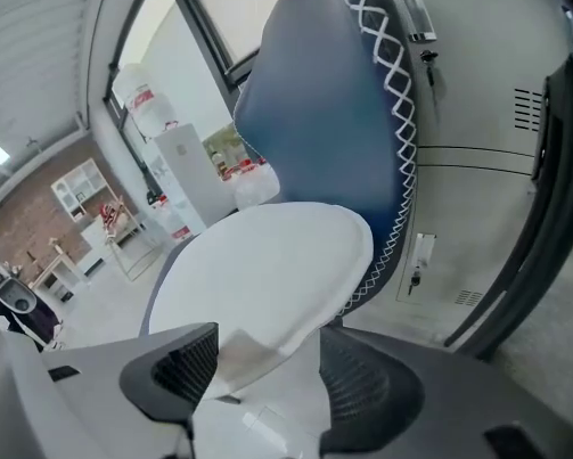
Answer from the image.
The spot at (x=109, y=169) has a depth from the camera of 245.0 cm.
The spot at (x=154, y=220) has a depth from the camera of 295.8 cm.
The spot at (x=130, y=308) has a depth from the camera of 99.2 cm.
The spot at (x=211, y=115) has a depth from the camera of 126.4 cm.
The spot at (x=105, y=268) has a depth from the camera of 204.7 cm.
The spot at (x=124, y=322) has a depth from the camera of 86.8 cm.
